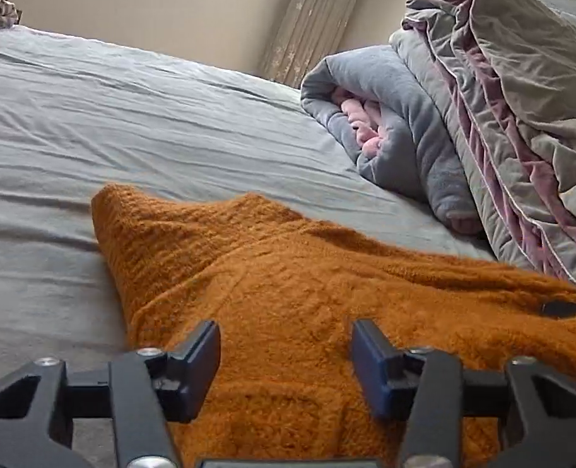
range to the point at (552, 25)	0.729 m
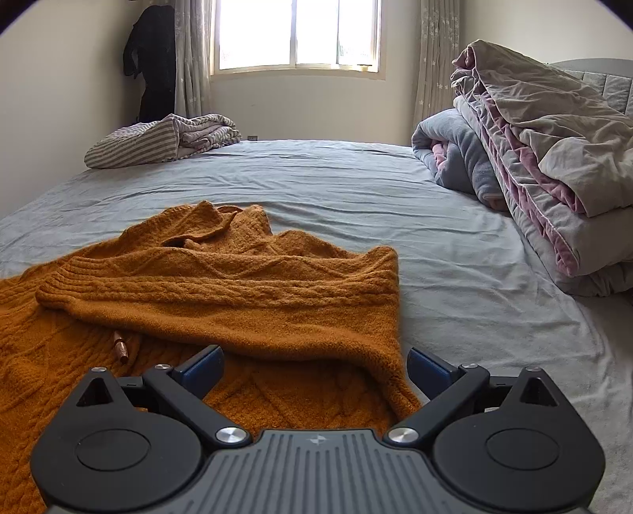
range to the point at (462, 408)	0.069 m
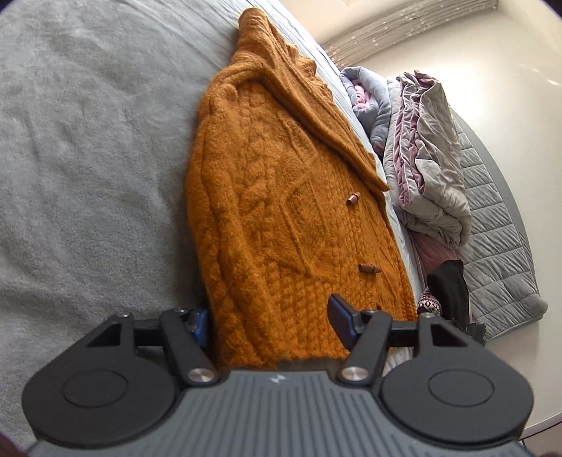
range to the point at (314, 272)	0.210 m
